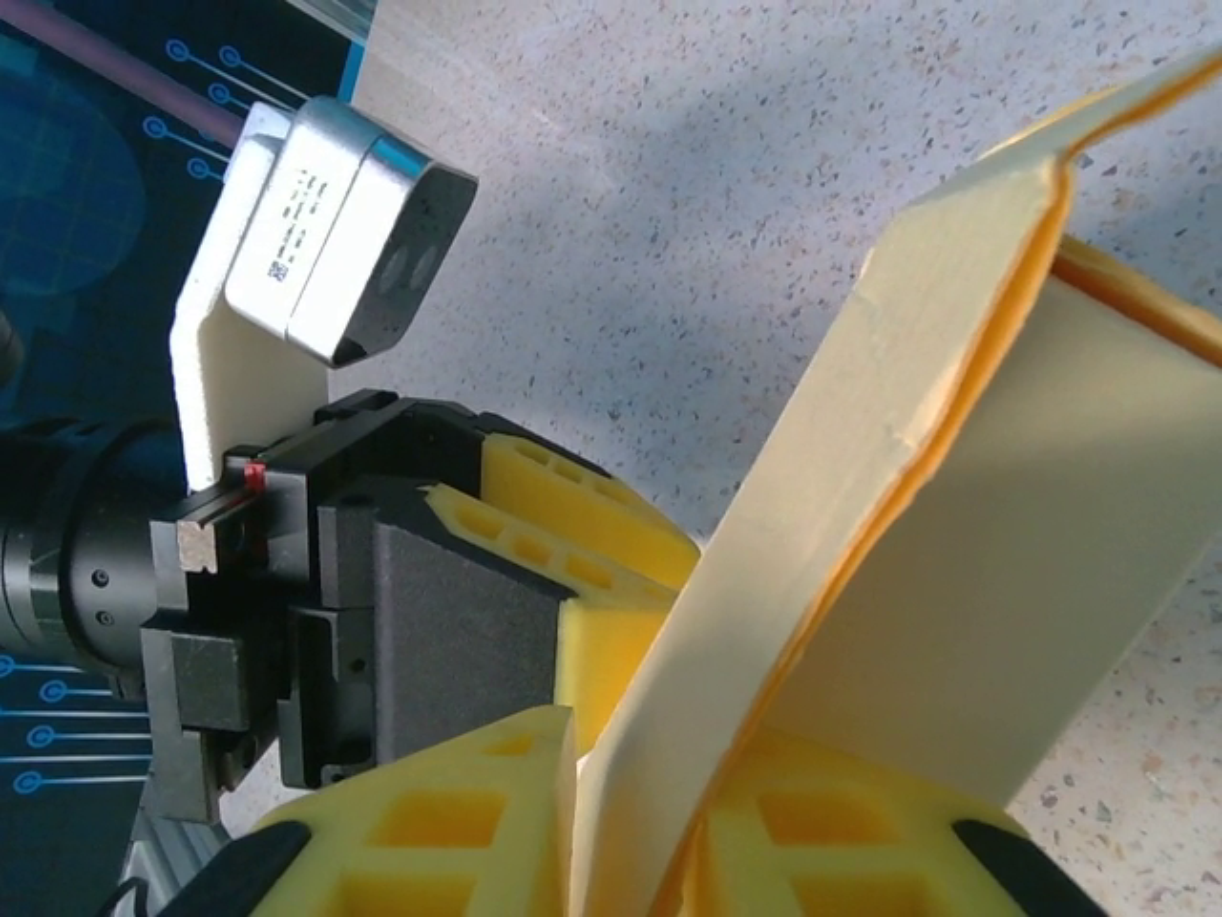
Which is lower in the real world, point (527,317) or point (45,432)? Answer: point (527,317)
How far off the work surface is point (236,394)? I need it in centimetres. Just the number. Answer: 14.6
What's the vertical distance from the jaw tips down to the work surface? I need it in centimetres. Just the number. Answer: 11.4
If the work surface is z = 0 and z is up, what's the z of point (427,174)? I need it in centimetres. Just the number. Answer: 13.6
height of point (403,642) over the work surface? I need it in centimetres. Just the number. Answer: 11.7
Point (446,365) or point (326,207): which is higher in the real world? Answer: point (326,207)
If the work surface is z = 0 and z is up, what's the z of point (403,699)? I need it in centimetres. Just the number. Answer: 11.3
